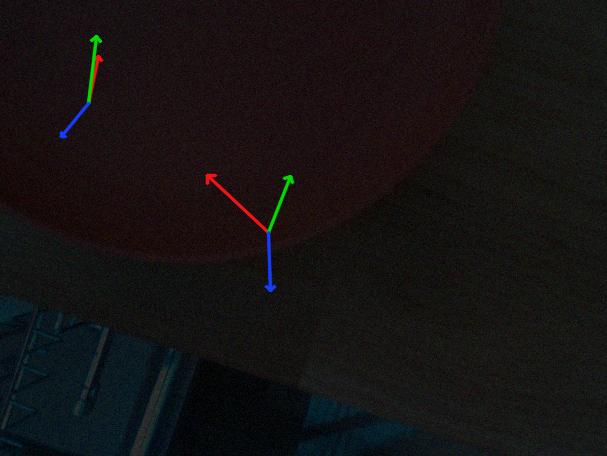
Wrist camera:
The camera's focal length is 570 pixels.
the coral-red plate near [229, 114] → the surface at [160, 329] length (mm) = 98
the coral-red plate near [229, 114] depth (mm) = 236
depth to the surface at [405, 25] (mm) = 228
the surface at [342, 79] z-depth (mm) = 235
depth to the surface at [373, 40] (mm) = 234
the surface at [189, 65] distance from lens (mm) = 237
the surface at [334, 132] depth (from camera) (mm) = 233
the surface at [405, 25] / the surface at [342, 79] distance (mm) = 32
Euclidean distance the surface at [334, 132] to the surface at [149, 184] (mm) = 78
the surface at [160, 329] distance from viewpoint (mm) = 253
